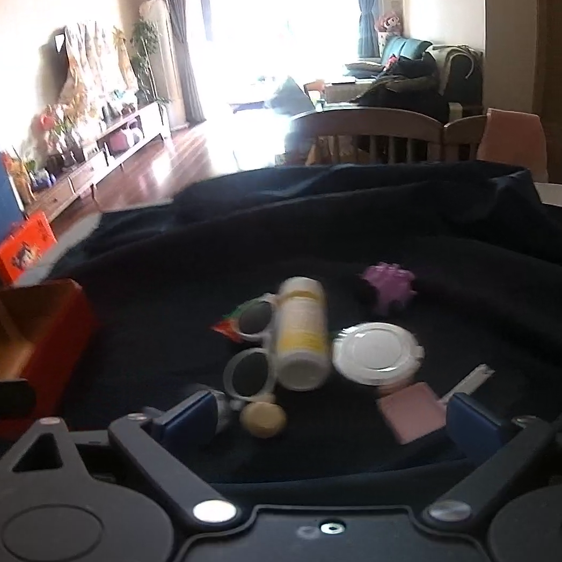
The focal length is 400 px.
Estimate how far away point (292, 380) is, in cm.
31.7
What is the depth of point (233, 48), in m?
3.924
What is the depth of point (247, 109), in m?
3.251
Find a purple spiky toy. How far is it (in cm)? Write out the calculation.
Pixel: (391, 282)
Endpoints: (382, 262), (400, 307)
Size in the image = sqrt((400 - 382)**2 + (307 - 262)**2) = 48 px
Actual size ~ 4.6 cm
Depth = focal length * actual size / size in the image = 400 * 4.6 / 48 = 38.3 cm
